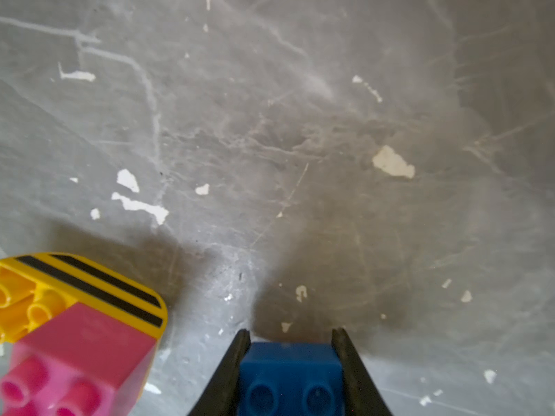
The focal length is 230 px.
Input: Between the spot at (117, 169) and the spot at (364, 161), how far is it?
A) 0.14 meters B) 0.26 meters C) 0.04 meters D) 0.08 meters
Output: D)
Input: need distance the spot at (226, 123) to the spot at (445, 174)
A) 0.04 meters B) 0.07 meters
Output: B)
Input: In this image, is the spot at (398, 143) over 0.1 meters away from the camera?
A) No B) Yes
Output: A)
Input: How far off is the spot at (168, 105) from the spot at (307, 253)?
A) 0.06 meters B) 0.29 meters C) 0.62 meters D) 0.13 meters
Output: A)
